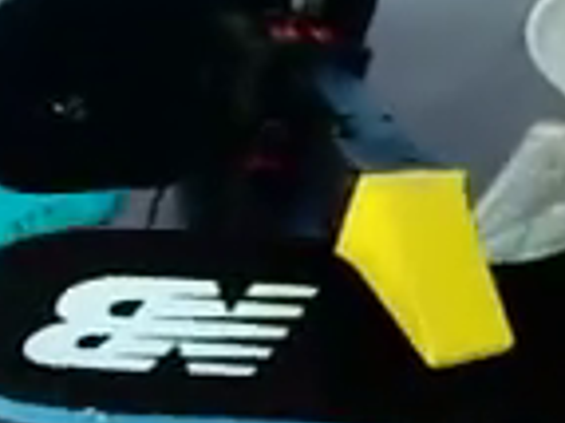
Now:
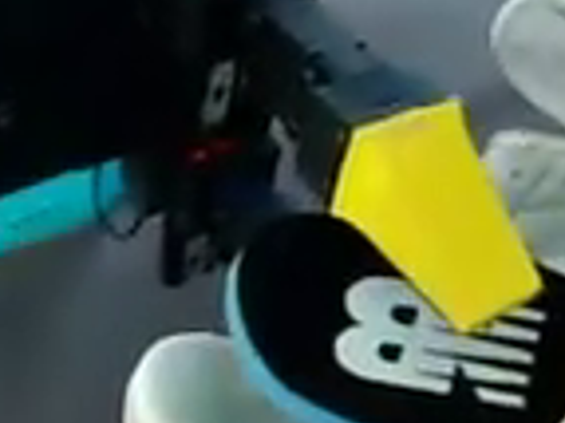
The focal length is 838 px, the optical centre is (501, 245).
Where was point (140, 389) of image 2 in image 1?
moved
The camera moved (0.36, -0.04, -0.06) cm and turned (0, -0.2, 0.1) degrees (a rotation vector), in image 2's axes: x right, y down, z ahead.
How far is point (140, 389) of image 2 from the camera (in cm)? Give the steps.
Same point in image 1: it moved, so can't triangulate
Depth by eye ≈ 17.2 cm
